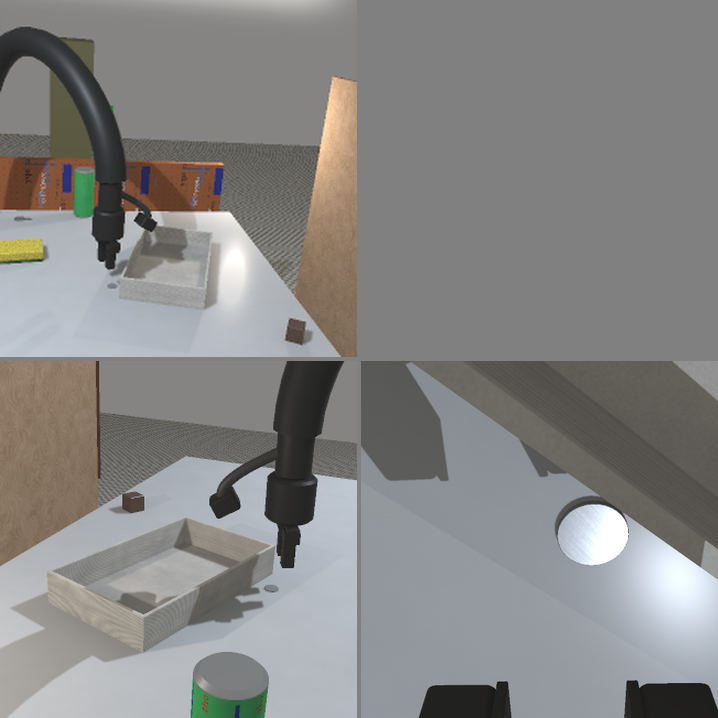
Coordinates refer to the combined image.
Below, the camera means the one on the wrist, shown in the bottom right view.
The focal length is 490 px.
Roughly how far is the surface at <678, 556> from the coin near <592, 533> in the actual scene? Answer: 26 mm
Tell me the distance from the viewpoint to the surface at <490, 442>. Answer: 121 mm
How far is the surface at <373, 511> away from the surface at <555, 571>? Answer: 53 mm
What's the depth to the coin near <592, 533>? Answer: 131 mm
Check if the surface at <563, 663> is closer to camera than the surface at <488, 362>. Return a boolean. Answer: False
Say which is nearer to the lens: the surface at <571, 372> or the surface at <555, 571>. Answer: The surface at <571, 372>
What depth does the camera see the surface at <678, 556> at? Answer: 137 mm
